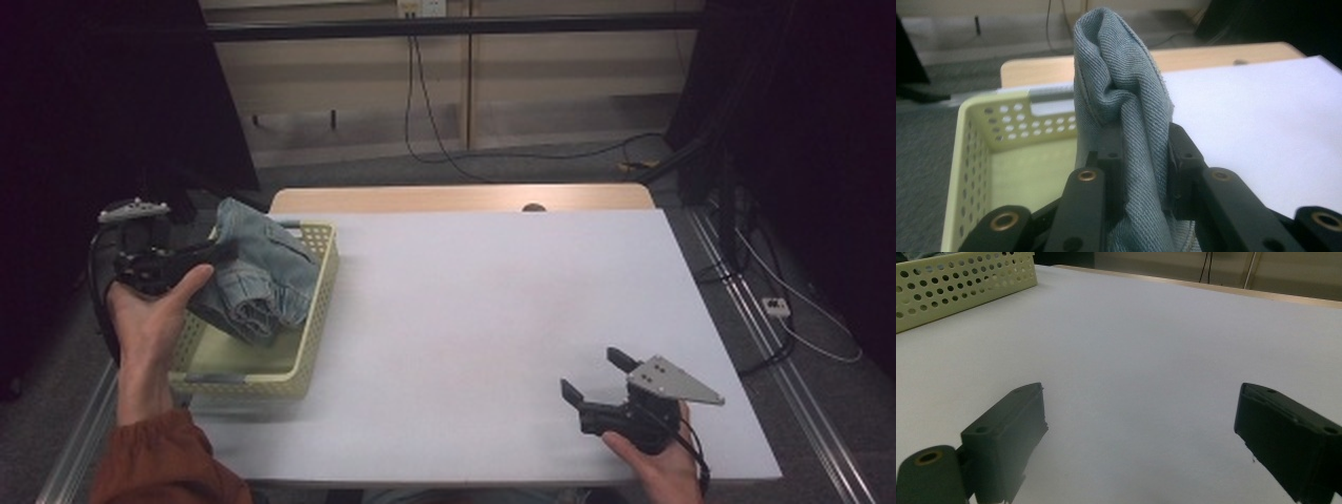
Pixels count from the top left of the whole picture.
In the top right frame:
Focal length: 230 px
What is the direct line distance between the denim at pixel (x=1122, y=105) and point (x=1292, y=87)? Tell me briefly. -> Roughly 57.1 centimeters in a straight line.
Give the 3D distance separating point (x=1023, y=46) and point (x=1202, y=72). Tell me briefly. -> roughly 126.0 centimeters
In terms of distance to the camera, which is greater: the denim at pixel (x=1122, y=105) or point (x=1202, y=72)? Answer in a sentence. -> Point (x=1202, y=72) is more distant.
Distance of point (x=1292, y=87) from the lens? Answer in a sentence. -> That's 50.1 centimeters.
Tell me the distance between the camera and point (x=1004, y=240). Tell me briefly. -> 5.1 centimeters.
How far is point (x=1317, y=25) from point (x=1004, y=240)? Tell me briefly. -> Best guess: 139.5 centimeters.
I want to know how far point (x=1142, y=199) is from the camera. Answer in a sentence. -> Point (x=1142, y=199) sits about 8.1 centimeters away.
